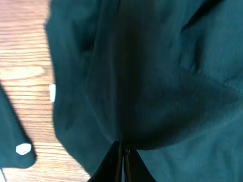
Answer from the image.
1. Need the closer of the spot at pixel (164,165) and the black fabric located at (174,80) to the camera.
the black fabric located at (174,80)
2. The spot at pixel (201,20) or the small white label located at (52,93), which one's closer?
the spot at pixel (201,20)
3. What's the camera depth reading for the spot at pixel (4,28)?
210 mm
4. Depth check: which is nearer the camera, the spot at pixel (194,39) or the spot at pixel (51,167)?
the spot at pixel (194,39)
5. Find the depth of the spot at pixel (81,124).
233 mm
